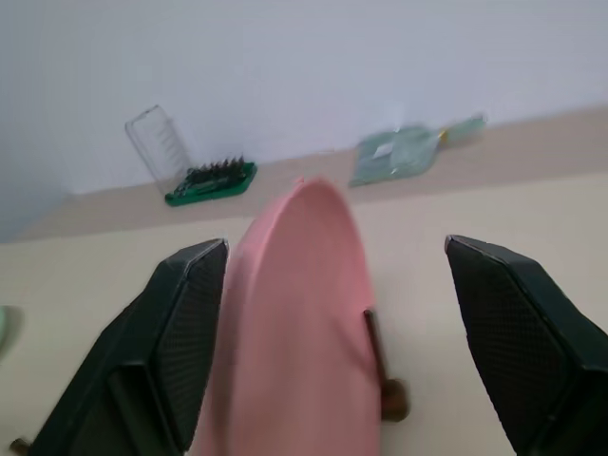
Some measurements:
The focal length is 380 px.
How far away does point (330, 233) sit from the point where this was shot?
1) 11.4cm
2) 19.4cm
2) 19.4cm
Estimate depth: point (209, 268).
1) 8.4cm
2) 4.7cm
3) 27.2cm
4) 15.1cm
1) 8.4cm
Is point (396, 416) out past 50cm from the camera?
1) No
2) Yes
1) No
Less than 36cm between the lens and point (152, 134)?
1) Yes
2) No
2) No
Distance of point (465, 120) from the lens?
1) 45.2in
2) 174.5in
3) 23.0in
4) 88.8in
3) 23.0in
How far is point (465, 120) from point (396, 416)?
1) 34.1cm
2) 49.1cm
2) 49.1cm
